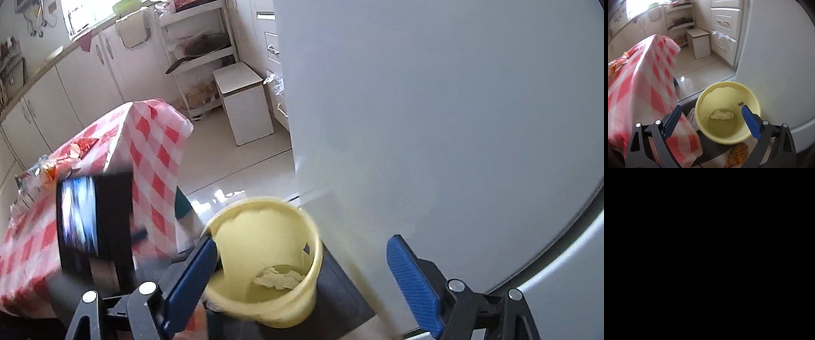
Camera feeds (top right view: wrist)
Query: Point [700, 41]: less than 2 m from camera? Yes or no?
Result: Yes
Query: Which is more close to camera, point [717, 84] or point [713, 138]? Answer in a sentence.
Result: Point [713, 138] is closer to the camera.
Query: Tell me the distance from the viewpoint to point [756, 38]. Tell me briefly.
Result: Roughly 0.188 m from the viewpoint.
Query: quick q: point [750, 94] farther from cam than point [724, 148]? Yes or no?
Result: No
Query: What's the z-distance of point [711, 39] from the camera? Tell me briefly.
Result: About 0.722 m from the camera.
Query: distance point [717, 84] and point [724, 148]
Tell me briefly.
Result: Around 0.370 m, point to point.
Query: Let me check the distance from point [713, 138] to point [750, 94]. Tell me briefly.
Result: 0.189 m or so.
